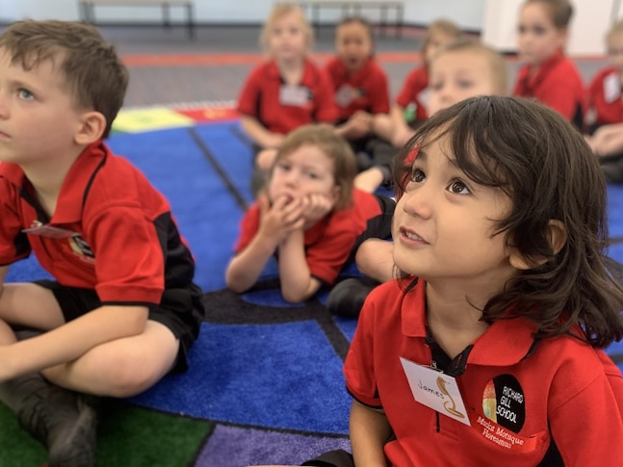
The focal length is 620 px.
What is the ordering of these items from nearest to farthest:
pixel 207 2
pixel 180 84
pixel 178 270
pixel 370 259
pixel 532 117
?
pixel 532 117, pixel 370 259, pixel 178 270, pixel 180 84, pixel 207 2

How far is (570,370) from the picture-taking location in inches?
23.2

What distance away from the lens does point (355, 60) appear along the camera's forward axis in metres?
2.53

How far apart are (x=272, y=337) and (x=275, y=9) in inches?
60.0

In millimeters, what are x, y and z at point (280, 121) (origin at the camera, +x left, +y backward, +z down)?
(114, -2311, -415)

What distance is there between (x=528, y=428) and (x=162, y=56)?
4.98 metres

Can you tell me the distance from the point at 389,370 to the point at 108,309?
48 cm

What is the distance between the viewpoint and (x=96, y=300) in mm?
1127

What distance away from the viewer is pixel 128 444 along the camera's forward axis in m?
0.98

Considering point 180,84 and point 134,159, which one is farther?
point 180,84

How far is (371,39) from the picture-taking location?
8.37 feet

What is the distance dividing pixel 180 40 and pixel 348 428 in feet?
18.9

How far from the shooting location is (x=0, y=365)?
932 millimetres

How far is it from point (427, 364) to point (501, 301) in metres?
0.11

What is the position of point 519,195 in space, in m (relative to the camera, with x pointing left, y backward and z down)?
(-0.19, -0.56, -0.03)

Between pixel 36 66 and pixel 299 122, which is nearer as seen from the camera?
pixel 36 66

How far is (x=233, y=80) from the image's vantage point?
4144 mm

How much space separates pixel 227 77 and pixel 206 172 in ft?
6.98

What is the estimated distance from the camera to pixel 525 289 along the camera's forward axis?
610 millimetres

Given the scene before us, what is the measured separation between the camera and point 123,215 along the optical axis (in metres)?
0.96

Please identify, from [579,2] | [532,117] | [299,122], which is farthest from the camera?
[579,2]

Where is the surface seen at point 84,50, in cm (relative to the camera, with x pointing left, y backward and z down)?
(36, -99, -29)
